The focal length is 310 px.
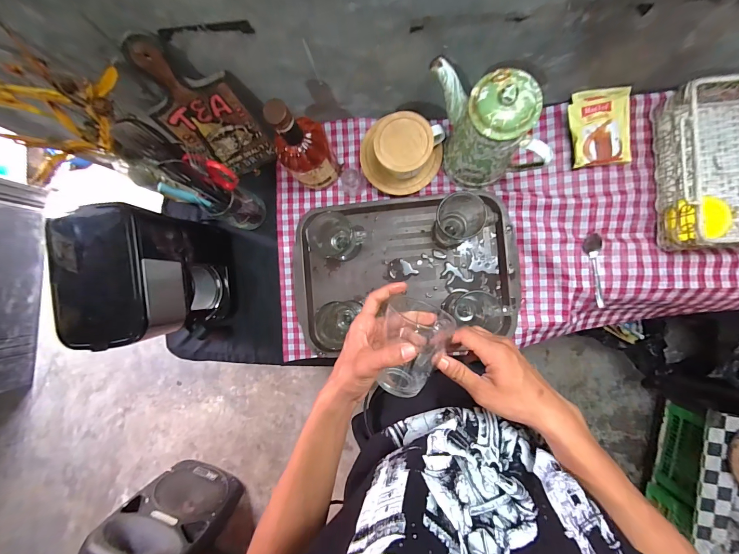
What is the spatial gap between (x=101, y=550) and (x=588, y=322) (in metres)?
1.36

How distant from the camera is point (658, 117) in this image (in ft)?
1.72

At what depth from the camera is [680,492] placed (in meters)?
0.98

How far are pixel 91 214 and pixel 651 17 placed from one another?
0.77 metres

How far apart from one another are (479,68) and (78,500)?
204.2 cm

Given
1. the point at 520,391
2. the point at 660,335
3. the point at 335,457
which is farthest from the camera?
the point at 660,335

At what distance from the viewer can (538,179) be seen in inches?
23.05

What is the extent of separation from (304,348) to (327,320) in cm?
10.6

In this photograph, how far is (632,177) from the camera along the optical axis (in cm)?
54.5

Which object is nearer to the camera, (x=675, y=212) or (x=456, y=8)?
(x=456, y=8)

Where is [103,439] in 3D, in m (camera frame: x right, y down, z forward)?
(-1.142, 0.698, 1.342)

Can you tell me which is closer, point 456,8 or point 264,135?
point 456,8

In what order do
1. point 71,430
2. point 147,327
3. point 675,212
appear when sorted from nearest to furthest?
point 147,327
point 675,212
point 71,430

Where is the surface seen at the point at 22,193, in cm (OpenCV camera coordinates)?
(-157.4, -38.0, 141.5)

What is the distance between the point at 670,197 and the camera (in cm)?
51.5

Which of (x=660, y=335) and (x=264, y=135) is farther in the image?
(x=660, y=335)

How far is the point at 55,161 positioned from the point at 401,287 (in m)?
2.11

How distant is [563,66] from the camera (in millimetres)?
483

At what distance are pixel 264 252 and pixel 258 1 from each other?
1.372 feet

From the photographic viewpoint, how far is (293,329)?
65.1 centimetres

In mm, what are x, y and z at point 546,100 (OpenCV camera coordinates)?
(315, -315, 556)

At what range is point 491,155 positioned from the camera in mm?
475

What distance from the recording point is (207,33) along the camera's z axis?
1.337 feet
